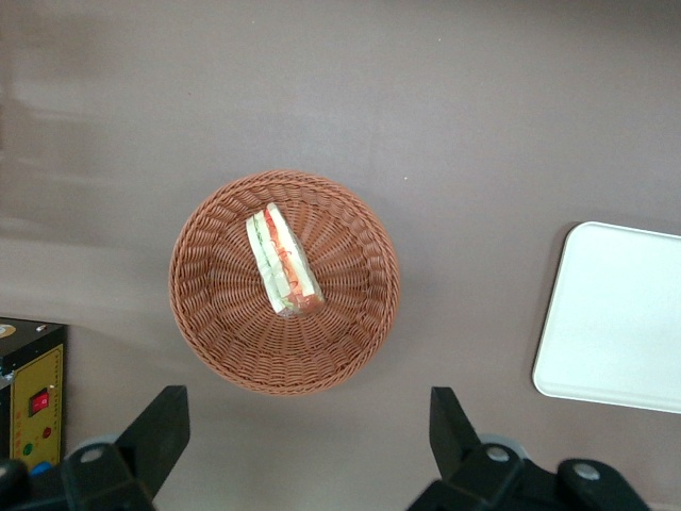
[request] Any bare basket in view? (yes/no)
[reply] no
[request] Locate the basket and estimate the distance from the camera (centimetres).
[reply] (213, 318), 56.6 cm
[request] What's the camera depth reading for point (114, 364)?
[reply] 58.8 cm
